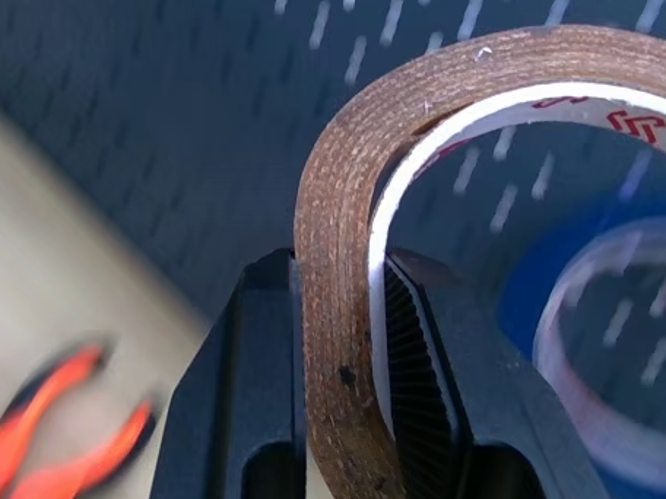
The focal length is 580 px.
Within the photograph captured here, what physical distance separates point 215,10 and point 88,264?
0.537 ft

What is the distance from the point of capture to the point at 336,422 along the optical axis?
91 mm

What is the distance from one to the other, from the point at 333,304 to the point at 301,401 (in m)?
0.033

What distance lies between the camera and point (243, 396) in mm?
63

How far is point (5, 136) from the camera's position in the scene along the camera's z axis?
32.1 cm

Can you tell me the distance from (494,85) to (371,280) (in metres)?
0.043

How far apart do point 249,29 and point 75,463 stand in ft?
0.675

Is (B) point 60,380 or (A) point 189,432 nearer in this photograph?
(A) point 189,432

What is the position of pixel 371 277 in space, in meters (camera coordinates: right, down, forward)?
(0.006, 0.005, 0.097)

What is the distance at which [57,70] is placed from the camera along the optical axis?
0.295 meters

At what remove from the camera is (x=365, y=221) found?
0.329 feet

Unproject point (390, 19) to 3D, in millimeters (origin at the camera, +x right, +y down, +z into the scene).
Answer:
(22, -89, 221)

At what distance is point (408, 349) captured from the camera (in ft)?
0.265

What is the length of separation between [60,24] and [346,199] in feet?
0.847

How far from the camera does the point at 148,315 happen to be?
327 millimetres

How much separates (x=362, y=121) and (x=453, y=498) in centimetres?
6.5

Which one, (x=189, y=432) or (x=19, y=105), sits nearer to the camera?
(x=189, y=432)

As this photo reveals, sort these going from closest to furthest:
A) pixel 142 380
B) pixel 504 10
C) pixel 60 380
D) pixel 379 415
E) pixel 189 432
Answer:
pixel 189 432
pixel 379 415
pixel 504 10
pixel 60 380
pixel 142 380

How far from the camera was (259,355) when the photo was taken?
6.8 centimetres

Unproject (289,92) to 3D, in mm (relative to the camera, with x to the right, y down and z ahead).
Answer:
(-19, -68, 247)

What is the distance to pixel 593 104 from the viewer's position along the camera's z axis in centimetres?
10.7

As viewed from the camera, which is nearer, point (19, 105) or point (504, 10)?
point (504, 10)

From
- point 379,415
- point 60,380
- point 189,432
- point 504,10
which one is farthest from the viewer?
point 60,380
